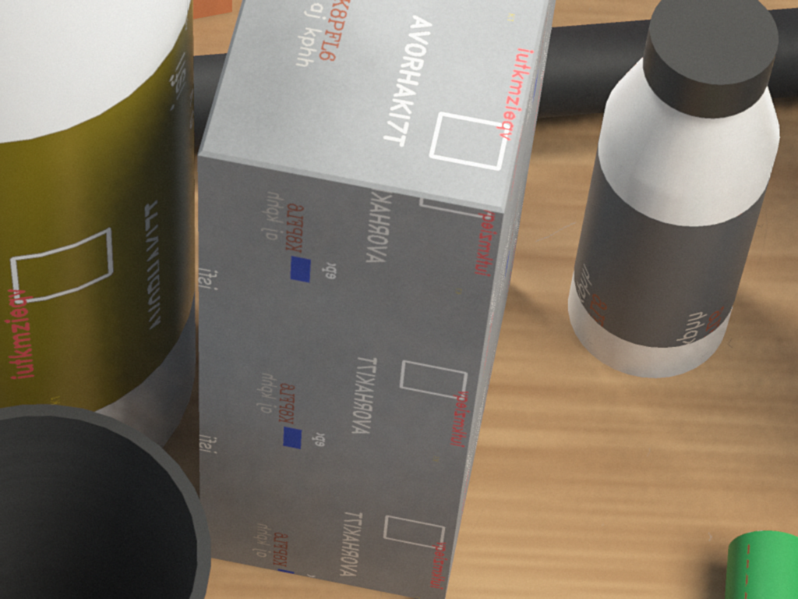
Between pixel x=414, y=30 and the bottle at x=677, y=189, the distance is 0.113 m.
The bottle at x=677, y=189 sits 0.666 m from the camera.
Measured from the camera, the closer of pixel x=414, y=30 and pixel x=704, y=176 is pixel x=414, y=30.
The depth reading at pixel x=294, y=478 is 0.657 m.
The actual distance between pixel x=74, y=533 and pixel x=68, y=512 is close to 0.008 m.
